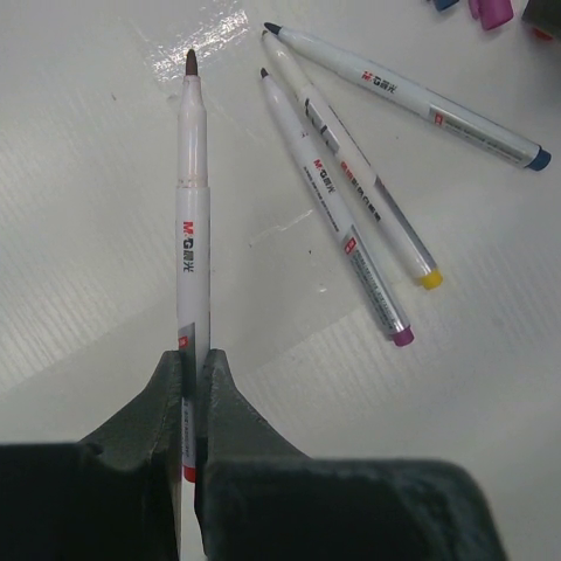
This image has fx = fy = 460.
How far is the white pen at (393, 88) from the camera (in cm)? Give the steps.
Actual size: about 13.5 cm
Edges: (265, 24), (547, 165)
Size in the image = sqrt((547 - 265)^2 + (165 - 24)^2) = 315 px
Depth = focal length * actual size / size in the image = 460 * 13.5 / 315 = 19.7 cm
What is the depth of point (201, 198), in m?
0.125
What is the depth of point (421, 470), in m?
0.034
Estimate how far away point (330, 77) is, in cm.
19.1
